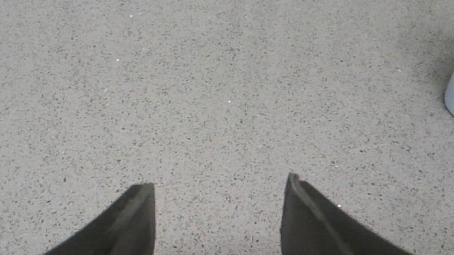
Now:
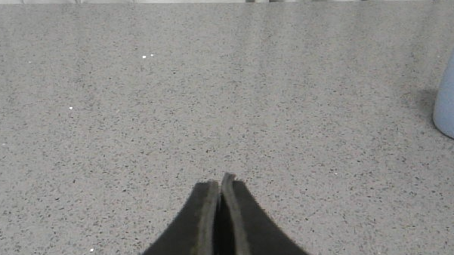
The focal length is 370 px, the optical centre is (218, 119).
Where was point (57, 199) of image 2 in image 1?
[48, 202]
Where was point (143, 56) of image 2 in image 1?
[130, 15]
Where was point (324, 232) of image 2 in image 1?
hidden
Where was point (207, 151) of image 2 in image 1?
[203, 140]
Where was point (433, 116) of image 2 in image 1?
[445, 94]
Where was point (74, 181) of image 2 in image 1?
[65, 180]
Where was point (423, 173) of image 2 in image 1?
[427, 164]
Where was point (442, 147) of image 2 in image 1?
[450, 132]
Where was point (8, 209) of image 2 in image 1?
[0, 214]
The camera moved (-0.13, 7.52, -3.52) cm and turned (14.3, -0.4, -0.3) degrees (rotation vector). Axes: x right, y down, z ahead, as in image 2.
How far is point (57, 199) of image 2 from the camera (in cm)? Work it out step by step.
Match in image 1: (48, 202)
Lens distortion: small
With the camera's turn undone = (48, 202) rotated by (-14.3, 0.4, 0.3) degrees = (35, 306)
Parallax in y = 306 - 199 = 107 px
Pixels from centre = 306 - 119 = 187 px
Depth = (focal length * move down - pixels from centre * move ahead) / parallax = (370 * 7.52 - 187 * (-3.52)) / 107 = (2782.4 - (-658.24)) / 107 = 3440.64 / 107 = 32.2 cm
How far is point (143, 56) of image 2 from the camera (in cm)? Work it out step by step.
Match in image 1: (130, 15)
Lens distortion: small
With the camera's turn undone = (130, 15) rotated by (-14.3, 0.4, 0.3) degrees = (136, 110)
Parallax in y = 110 - 56 = 54 px
Pixels from centre = 110 - 119 = -9 px
Depth = (focal length * move down - pixels from centre * move ahead) / parallax = (370 * 7.52 - (-9) * (-3.52)) / 54 = (2782.4 - 31.68) / 54 = 2750.72 / 54 = 50.9 cm
